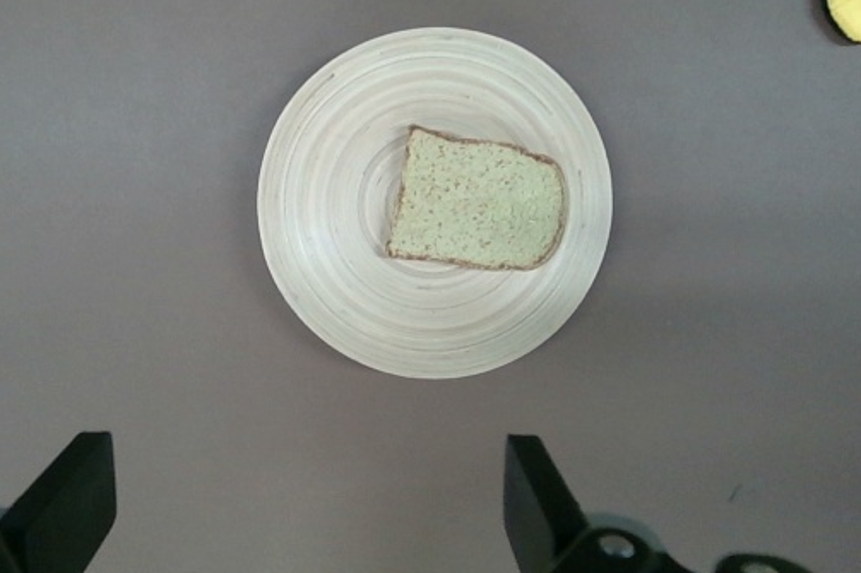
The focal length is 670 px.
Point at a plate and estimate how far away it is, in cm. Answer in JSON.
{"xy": [416, 318], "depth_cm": 59.4}
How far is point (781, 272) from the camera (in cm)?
59.7
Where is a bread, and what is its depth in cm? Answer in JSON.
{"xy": [480, 206], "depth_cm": 57.0}
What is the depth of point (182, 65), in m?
0.600
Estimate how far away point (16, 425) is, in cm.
63.8
